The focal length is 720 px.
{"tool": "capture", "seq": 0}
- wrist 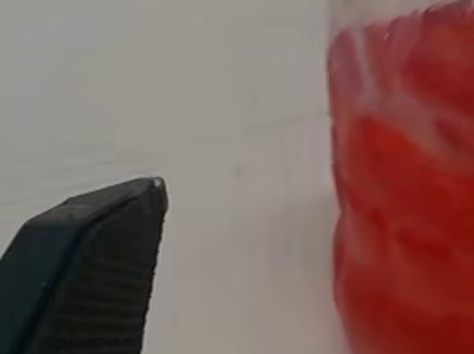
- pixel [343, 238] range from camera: 7 inches
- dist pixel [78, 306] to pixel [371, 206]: 3 inches
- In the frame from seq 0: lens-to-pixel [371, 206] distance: 6 inches
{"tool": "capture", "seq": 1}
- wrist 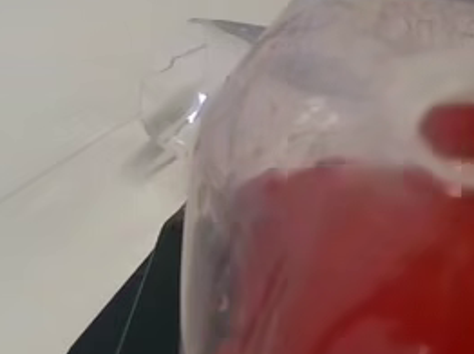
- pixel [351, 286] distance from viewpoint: 4 inches
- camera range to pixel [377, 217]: 5 inches
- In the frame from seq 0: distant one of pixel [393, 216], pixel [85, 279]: pixel [393, 216]
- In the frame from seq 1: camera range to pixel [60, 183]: 11 inches
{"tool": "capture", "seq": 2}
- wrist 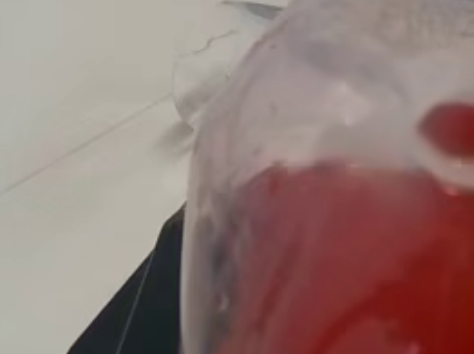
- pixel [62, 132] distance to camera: 12 inches
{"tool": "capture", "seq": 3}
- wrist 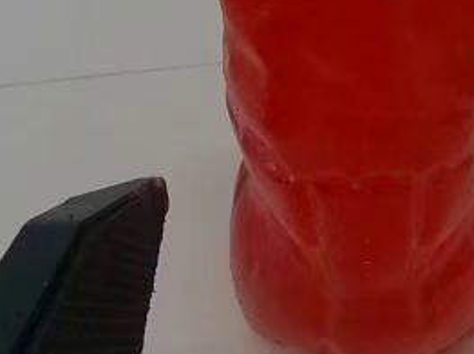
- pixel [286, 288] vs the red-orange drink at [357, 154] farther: pixel [286, 288]
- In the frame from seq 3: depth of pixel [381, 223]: 5 inches
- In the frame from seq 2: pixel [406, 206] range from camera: 5 inches
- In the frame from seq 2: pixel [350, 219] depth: 5 inches
